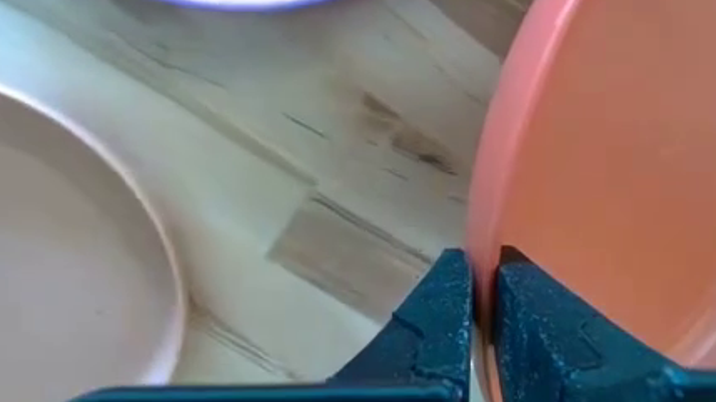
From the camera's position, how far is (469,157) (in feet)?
0.771

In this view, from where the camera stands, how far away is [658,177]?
158 millimetres

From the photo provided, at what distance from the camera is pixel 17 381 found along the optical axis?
281mm

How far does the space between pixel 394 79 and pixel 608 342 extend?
0.580 ft

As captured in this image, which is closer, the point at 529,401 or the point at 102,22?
the point at 529,401

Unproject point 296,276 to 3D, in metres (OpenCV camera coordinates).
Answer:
(-0.028, 0.035, 0.259)

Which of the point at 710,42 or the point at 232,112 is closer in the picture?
the point at 710,42

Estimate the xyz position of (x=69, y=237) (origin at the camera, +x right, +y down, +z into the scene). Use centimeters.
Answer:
(-12.6, 1.6, 25.7)

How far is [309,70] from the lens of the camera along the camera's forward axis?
22.7 centimetres

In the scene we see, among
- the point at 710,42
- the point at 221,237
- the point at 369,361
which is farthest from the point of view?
the point at 221,237

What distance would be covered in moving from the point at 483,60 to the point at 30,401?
26.5cm

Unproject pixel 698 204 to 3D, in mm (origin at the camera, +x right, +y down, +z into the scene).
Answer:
(115, 1, 170)

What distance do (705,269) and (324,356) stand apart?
175mm

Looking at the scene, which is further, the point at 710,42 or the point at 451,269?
the point at 710,42

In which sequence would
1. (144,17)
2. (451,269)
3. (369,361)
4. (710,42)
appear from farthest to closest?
(144,17) → (710,42) → (451,269) → (369,361)

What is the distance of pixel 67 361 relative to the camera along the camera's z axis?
276 mm

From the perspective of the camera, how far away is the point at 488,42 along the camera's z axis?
0.717 ft

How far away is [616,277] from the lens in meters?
0.160

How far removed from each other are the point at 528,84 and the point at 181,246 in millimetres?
196

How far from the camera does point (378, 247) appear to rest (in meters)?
0.252

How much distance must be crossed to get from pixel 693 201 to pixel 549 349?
0.138 m

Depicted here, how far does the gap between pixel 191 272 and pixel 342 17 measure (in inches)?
5.28

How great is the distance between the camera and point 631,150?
150 mm
